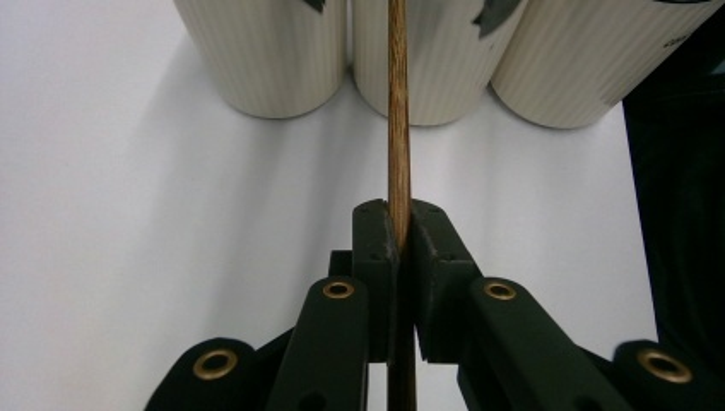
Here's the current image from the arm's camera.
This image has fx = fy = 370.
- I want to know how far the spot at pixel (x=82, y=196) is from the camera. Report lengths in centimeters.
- 20.9 centimeters.
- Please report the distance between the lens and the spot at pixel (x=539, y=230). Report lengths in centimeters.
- 20.9 centimeters.
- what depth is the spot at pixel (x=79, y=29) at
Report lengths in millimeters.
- 258 millimeters.
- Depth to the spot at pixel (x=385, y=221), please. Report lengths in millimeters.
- 92 millimeters.
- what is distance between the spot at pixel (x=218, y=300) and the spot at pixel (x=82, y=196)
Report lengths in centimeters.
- 10.3 centimeters.
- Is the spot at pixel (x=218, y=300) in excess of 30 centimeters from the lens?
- No.
